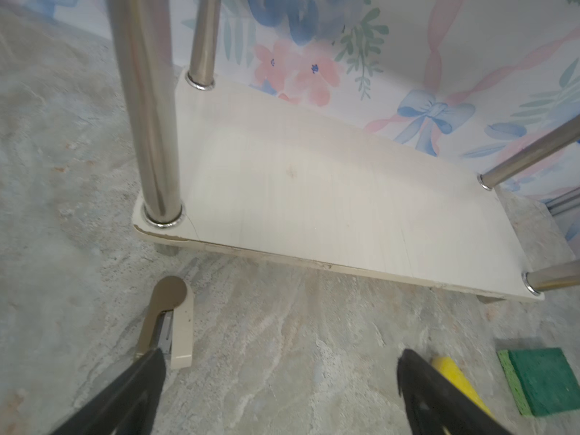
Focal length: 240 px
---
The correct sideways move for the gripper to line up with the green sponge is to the right.
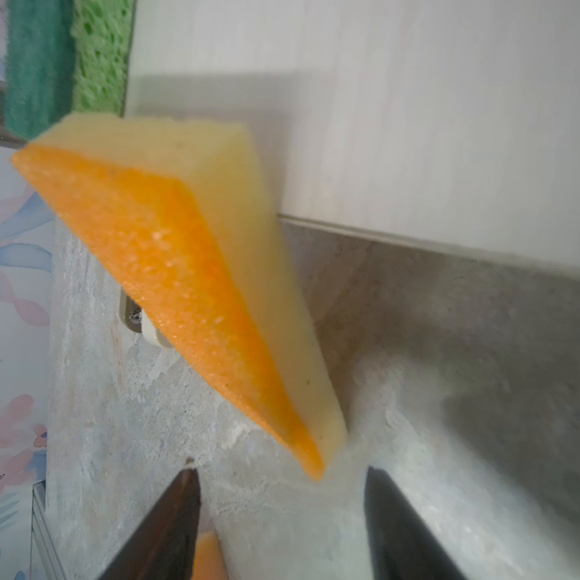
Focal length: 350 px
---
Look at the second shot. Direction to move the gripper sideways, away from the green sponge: right.
